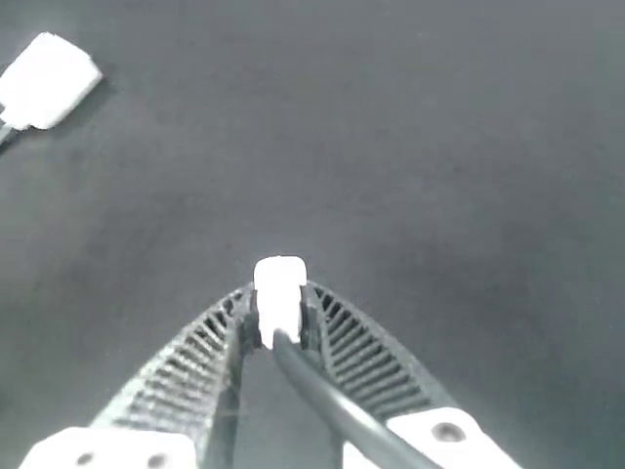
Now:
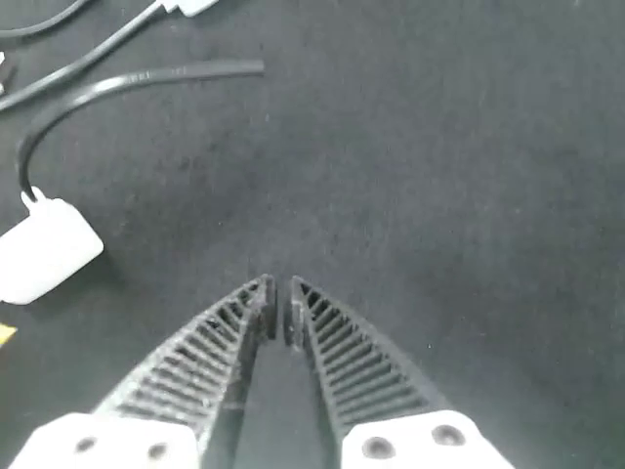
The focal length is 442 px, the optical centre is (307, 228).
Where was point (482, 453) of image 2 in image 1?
on the gripper
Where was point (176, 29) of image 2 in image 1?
[35, 145]
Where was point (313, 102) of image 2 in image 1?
[189, 179]
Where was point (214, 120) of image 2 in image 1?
[90, 222]
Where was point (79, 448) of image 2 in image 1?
on the gripper
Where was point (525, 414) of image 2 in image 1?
hidden
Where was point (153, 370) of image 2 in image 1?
on the gripper
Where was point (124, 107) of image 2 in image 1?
out of view
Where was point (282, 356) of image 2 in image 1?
hidden
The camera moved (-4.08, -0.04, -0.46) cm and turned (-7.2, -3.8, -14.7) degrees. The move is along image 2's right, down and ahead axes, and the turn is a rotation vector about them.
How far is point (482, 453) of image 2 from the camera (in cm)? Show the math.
In image 1: it moves with the camera, so can't triangulate
Estimated depth ≈ 7.5 cm
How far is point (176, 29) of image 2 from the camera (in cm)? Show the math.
In image 1: (35, 145)
Lens distortion: small
With the camera's turn undone = (35, 145) rotated by (7.2, 3.8, 14.7) degrees = (100, 27)
Shift in x = 100 - 176 = -76 px
Pixels from centre = 100 - 307 = -207 px
Depth = (focal length × move right - pixels from centre × move ahead) / shift = (442 × (-4.08) - (-207) × (-0.46)) / (-76) = (-1803.36 - 95.22) / (-76) = -1898.58 / (-76) = 25.0 cm
